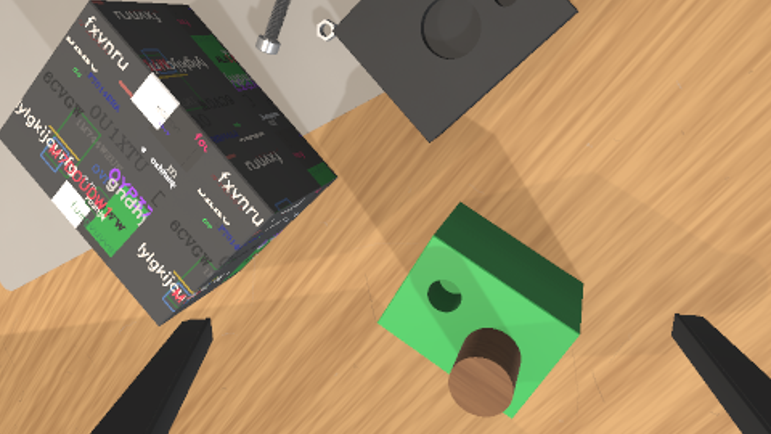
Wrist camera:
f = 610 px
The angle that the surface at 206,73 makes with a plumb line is 0°.
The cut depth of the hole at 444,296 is 0.021 metres.
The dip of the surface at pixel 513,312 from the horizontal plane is 0°.
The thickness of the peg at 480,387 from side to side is 0.027 metres.
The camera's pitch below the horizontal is 64°.
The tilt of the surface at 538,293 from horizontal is 90°.
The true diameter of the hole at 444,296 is 0.016 metres.
